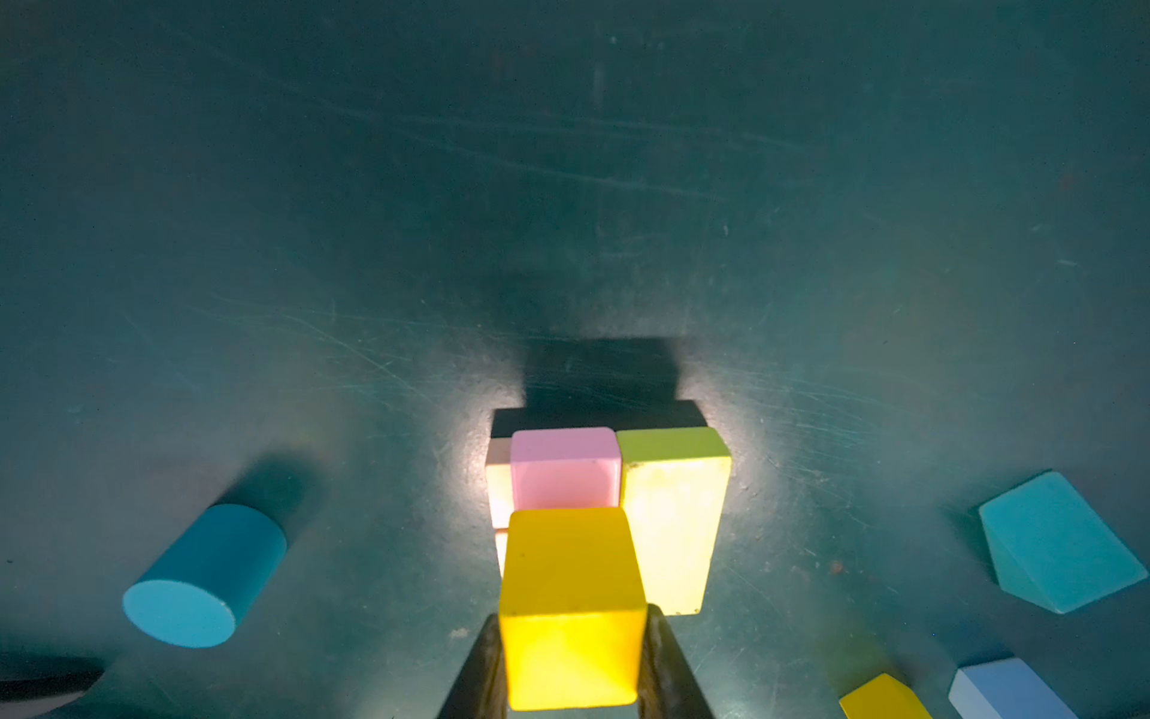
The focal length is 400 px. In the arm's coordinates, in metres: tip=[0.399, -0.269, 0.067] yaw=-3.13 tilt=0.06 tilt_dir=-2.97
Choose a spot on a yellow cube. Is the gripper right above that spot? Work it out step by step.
Yellow cube: pixel (572, 603)
Spot straight below the gripper: (563, 634)
Gap right in the picture ≈ 0.001 m
Gap up in the picture ≈ 0.016 m
Picture right, in the arm's axes = (cos(yaw), sin(yaw)) = (cos(-3.13), sin(-3.13)) = (-1.000, -0.012)
Picture up, in the arm's axes = (-sin(yaw), cos(yaw)) = (0.012, -1.000)
Move = gap right × picture right + gap up × picture up = 0.001 × (-1.000, -0.012) + 0.016 × (0.012, -1.000) = (-0.001, -0.016) m
New position = tip + move = (0.399, -0.269) + (-0.001, -0.016) = (0.398, -0.285) m
Distance to move = √((-0.001)² + (-0.016)²) = 0.016 m
Lined up (within 0.02 m)? 0.016 < 0.02, so yes
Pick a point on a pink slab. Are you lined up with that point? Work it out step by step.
Pink slab: pixel (565, 462)
Spot straight below the gripper: (563, 634)
Gap right in the picture ≈ 0.001 m
Gap up in the picture ≈ 0.027 m
Picture right, in the arm's axes = (cos(yaw), sin(yaw)) = (cos(-3.13), sin(-3.13)) = (-1.000, -0.012)
Picture up, in the arm's axes = (-sin(yaw), cos(yaw)) = (0.012, -1.000)
Move = gap right × picture right + gap up × picture up = 0.001 × (-1.000, -0.012) + 0.027 × (0.012, -1.000) = (-0.001, -0.027) m
New position = tip + move = (0.399, -0.269) + (-0.001, -0.027) = (0.398, -0.296) m
Distance to move = √((-0.001)² + (-0.027)²) = 0.027 m
Lined up (within 0.02 m)? 0.027 ≥ 0.02, so no
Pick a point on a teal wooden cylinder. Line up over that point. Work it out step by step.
Teal wooden cylinder: pixel (189, 603)
Spot straight below the gripper: (563, 634)
Gap right in the picture ≈ -0.111 m
Gap up in the picture ≈ -0.017 m, after correcting for the viewing angle (in raw pixels, the point is above the landing spot)
Picture right, in the arm's axes = (cos(yaw), sin(yaw)) = (cos(-3.13), sin(-3.13)) = (-1.000, -0.012)
Picture up, in the arm's axes = (-sin(yaw), cos(yaw)) = (0.012, -1.000)
Move = gap right × picture right + gap up × picture up = -0.111 × (-1.000, -0.012) + (-0.017) × (0.012, -1.000) = (0.111, 0.018) m
New position = tip + move = (0.399, -0.269) + (0.111, 0.018) = (0.510, -0.251) m
Distance to move = √(0.111² + 0.018²) = 0.112 m
Lined up before the move (within 0.02 m)? 0.112 ≥ 0.02, so no
